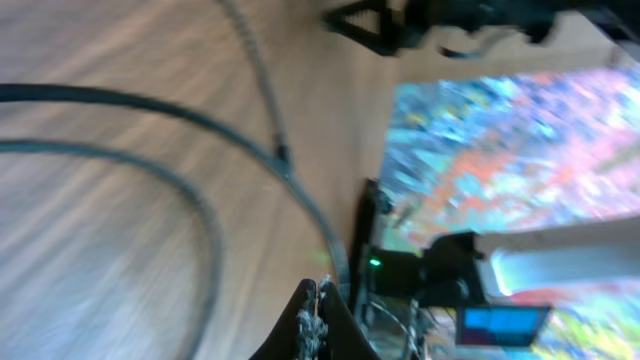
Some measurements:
Work out how far pixel (x=27, y=66) is from the camera's viewpoint. Report lengths in centimeters. Roughly is fine. 11 cm
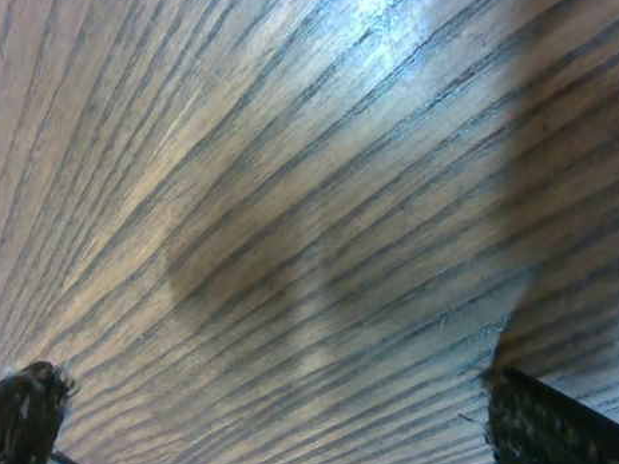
Work out how far pixel (x=519, y=103) is from the camera's viewpoint. Report lengths in centimeters. Roughly is fine. 8 cm
